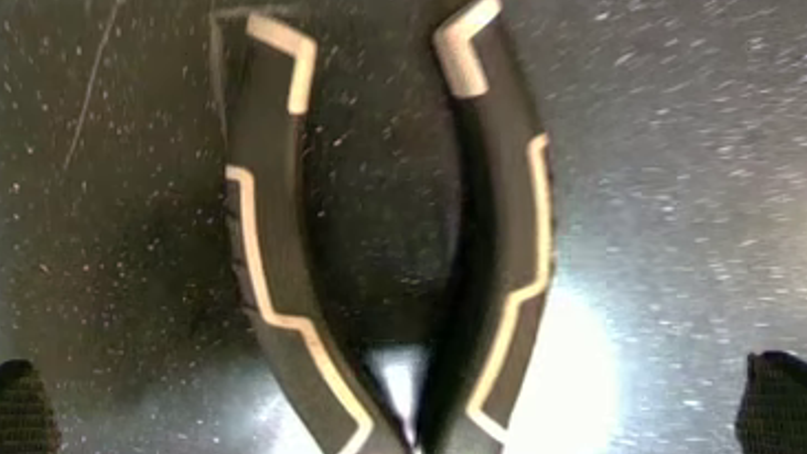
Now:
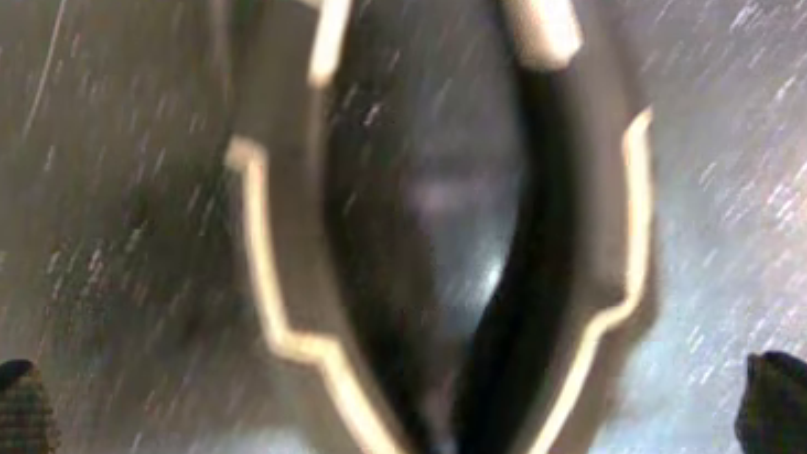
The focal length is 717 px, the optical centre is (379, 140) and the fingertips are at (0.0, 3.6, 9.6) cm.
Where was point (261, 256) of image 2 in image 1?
[251, 252]
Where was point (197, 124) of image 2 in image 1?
[200, 155]
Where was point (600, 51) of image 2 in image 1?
[508, 89]
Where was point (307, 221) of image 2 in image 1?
[286, 224]
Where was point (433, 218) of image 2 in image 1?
[387, 221]
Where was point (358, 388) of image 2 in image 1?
[329, 355]
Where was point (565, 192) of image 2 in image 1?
[488, 196]
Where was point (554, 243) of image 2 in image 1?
[481, 236]
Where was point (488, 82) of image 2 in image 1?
[427, 116]
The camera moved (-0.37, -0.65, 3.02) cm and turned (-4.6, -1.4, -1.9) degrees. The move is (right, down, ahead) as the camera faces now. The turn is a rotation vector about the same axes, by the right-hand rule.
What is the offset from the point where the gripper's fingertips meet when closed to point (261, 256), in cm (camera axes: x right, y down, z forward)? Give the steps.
In image 1: (251, 252)
Lens distortion: small
With the camera's turn undone = (251, 252) rotated by (4.6, 1.4, 1.9) degrees = (267, 189)
Parallax in y = 189 - 256 = -67 px
Pixels from centre = 189 - 140 = 49 px
Depth = (focal length * move down - pixels from centre * move ahead) / parallax = (717 * (-0.65) - 49 * 3.02) / (-67) = (-466.05 - 147.98) / (-67) = -614.03 / (-67) = 9.2 cm
Right of the camera = (x - centre x) * depth / focal length = (261 - 379) * 9.2 / 717 = -1.5 cm
Down from the camera = (y - centre y) * depth / focal length = (256 - 140) * 9.2 / 717 = 1.5 cm
Offset = (right, down, depth) - fingertips = (-1.5, 1.5, 9.2) - (0.0, 3.6, 9.6) = (-1.5, -2.1, -0.4) cm
Is that point where the fingertips would close? no
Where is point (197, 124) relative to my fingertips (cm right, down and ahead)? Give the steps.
In image 1: (200, 155)
Lens distortion: small
With the camera's turn undone = (200, 155) rotated by (4.6, 1.4, 1.9) degrees = (219, 92)
Parallax in y = 92 - 124 = -32 px
Pixels from centre = 92 - 140 = -48 px
Depth = (focal length * move down - pixels from centre * move ahead) / parallax = (717 * (-0.65) - (-48) * 3.02) / (-32) = (-466.05 - (-144.96)) / (-32) = -321.09 / (-32) = 10.0 cm
Right of the camera = (x - centre x) * depth / focal length = (197 - 379) * 10.0 / 717 = -2.5 cm
Down from the camera = (y - centre y) * depth / focal length = (124 - 140) * 10.0 / 717 = -0.2 cm
Offset = (right, down, depth) - fingertips = (-2.5, -0.2, 10.0) - (0.0, 3.6, 9.6) = (-2.5, -3.8, 0.4) cm
Is that point where the fingertips would close? no
